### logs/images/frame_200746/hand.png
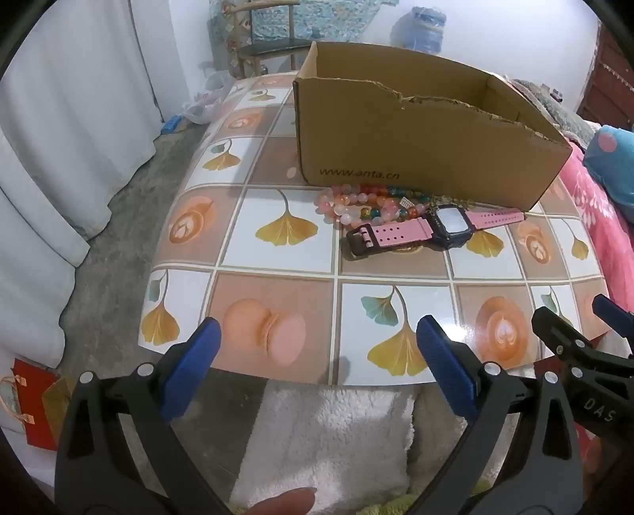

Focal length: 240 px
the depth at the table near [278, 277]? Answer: 18.6 centimeters.
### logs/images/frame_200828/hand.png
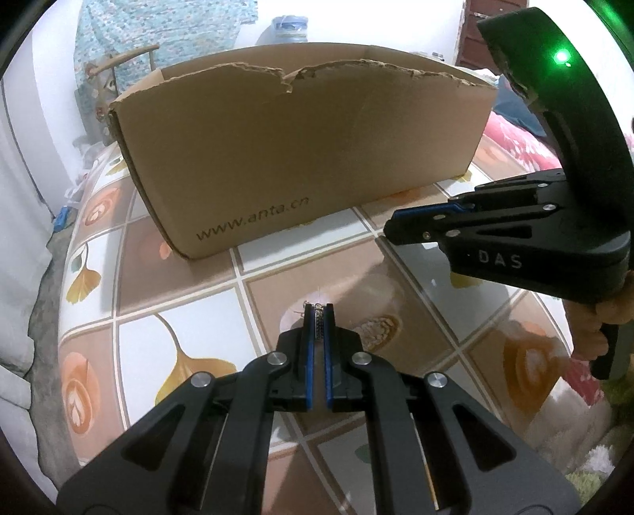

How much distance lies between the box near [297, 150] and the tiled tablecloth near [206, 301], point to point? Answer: 10.3 centimeters.
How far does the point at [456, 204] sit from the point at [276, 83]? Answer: 12.0 centimeters.
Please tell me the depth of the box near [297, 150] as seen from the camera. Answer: 12.5 centimeters.
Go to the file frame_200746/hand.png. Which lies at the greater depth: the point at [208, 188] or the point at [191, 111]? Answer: The point at [191, 111].
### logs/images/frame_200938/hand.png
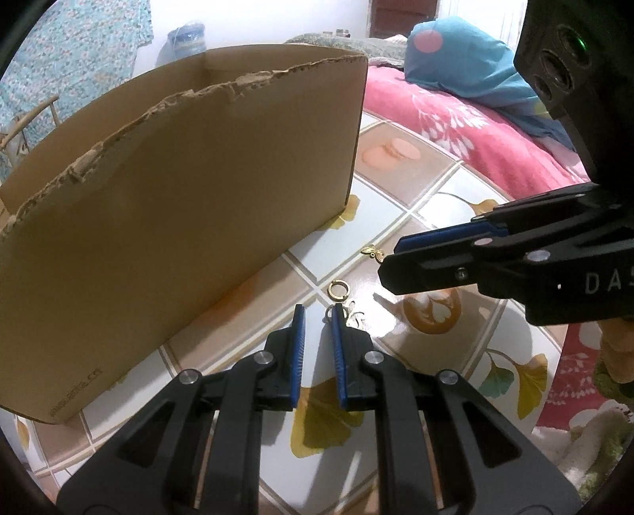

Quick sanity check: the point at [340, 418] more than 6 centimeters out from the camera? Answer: Yes.
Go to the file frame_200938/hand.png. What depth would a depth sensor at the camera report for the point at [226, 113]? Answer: 6.8 centimeters.
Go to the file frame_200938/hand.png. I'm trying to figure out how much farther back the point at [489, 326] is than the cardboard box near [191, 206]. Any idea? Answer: 4.4 centimeters.
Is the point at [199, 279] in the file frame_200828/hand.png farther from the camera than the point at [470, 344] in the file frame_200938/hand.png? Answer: Yes.
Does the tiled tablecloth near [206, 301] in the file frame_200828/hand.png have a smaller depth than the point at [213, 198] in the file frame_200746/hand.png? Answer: Yes.
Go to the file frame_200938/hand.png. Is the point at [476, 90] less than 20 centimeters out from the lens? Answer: No.
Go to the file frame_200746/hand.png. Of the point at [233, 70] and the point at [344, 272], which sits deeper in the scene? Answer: The point at [233, 70].
